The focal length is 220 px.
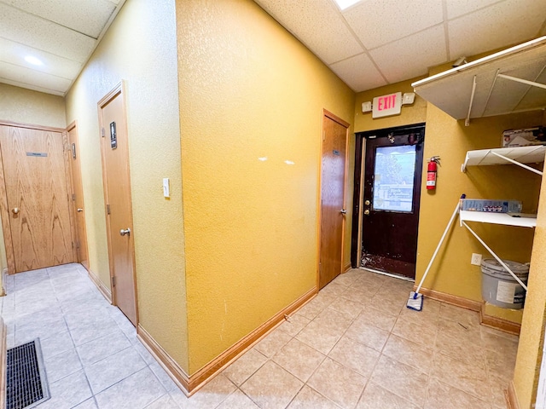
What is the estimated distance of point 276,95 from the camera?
183 cm

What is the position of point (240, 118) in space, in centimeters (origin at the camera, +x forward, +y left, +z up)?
(153, 23, 61)

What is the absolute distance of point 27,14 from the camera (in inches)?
67.3

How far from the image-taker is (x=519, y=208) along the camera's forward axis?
6.64 ft

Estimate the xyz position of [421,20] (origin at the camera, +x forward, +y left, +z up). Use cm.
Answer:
(173, -119, 147)

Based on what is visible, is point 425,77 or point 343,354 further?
point 425,77

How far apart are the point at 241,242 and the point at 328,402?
1120 millimetres

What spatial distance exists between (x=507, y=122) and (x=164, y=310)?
3399 millimetres

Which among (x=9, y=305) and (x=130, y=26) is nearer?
(x=130, y=26)

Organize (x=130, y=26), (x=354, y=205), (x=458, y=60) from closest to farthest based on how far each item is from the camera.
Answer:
(x=130, y=26), (x=458, y=60), (x=354, y=205)

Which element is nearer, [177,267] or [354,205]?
[177,267]

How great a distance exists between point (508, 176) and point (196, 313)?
9.74 ft

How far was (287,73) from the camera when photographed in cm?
193

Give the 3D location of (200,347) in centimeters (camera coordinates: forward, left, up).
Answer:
(140, 47, -92)

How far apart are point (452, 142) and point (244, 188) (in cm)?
233

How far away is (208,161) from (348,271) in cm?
278

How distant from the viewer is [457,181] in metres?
2.32

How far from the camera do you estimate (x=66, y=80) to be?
9.15ft

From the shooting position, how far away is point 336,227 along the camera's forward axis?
2.94 metres

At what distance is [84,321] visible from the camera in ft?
6.76

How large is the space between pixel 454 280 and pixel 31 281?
5.24 m

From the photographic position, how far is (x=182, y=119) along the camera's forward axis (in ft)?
3.97

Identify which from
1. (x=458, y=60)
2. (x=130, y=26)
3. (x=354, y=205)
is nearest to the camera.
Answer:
(x=130, y=26)
